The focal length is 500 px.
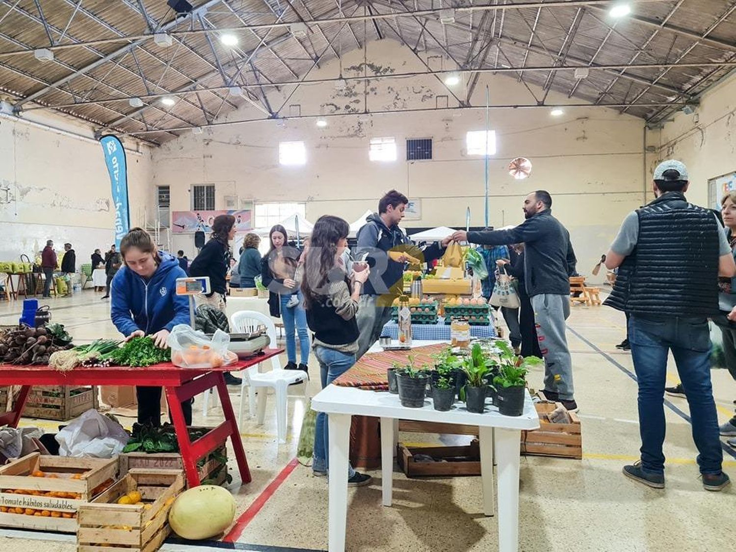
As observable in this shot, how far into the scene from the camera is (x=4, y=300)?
12.9m

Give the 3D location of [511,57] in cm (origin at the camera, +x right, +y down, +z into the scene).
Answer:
(427, -650, 1477)

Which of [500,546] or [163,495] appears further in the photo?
[163,495]

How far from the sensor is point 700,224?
2434 mm

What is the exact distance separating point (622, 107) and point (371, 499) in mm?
17007

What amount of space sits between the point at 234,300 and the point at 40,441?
2.87 m

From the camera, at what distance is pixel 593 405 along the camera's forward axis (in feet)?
13.4

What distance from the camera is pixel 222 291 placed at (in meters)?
4.46

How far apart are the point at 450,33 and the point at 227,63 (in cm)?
666

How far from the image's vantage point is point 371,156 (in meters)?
17.7

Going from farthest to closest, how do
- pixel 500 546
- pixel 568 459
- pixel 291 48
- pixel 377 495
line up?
pixel 291 48 → pixel 568 459 → pixel 377 495 → pixel 500 546

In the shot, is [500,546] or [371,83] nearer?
[500,546]

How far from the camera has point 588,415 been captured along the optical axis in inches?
151

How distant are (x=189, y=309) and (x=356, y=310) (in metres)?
0.89

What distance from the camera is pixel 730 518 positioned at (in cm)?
228

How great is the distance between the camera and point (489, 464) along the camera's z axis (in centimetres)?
231

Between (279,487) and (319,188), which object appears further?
(319,188)

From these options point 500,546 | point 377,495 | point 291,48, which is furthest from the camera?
point 291,48

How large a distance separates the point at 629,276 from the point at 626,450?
49.1 inches

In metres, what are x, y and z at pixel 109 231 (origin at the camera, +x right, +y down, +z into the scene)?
(-9.03, -1.54, 17.30)

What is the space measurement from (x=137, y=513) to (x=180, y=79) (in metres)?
15.0

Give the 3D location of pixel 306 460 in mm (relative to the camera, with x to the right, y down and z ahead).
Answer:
(-359, 1087, 2914)

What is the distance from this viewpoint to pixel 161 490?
227 centimetres
